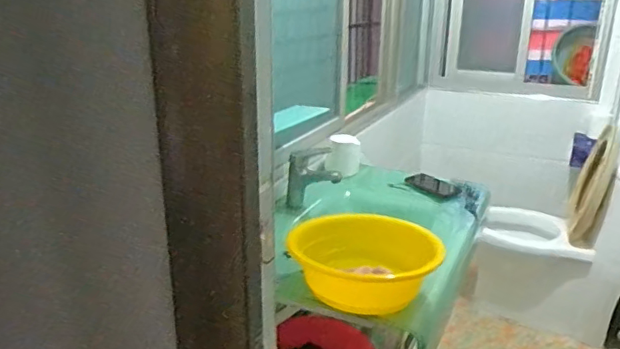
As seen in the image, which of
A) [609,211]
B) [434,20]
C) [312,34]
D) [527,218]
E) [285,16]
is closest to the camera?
[285,16]

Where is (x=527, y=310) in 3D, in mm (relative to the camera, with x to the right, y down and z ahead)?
(926, 579, 2276)

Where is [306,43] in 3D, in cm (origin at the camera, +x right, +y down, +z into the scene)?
(-1.0, -35.5, 144.7)

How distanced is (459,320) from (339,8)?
1.403 metres

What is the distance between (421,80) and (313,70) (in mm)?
1309

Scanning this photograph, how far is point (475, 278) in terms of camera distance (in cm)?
235.8

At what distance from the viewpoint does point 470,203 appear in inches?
56.80

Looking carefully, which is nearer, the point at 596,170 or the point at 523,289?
the point at 596,170

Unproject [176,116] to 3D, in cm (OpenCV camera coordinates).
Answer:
(-11.3, -4.9, 45.0)

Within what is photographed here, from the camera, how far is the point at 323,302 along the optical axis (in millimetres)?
976

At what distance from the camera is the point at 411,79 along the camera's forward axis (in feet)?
8.763

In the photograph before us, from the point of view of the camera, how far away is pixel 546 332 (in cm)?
218.0

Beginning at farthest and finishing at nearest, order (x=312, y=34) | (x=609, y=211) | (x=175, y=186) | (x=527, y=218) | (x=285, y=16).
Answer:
(x=527, y=218), (x=609, y=211), (x=312, y=34), (x=285, y=16), (x=175, y=186)

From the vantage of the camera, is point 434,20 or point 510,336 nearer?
point 510,336

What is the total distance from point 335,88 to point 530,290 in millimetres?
1310

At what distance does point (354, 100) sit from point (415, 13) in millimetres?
548

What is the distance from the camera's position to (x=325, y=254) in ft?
3.475

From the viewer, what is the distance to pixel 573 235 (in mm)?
2102

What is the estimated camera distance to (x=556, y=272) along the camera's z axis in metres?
2.240

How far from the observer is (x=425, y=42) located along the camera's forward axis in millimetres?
2643

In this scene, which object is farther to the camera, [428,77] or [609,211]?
[428,77]

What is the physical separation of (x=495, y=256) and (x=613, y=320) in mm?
495

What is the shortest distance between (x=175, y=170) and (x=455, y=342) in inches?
76.47
